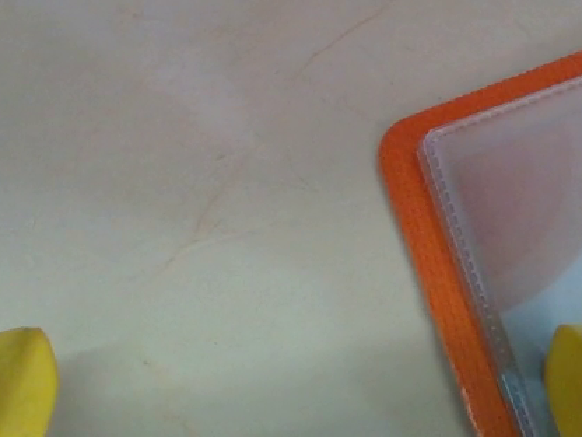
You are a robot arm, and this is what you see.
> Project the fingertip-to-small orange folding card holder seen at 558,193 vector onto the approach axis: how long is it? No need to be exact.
0.02 meters
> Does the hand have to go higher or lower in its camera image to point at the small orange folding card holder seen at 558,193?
up
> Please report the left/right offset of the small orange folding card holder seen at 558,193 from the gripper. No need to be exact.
right: 0.05 meters
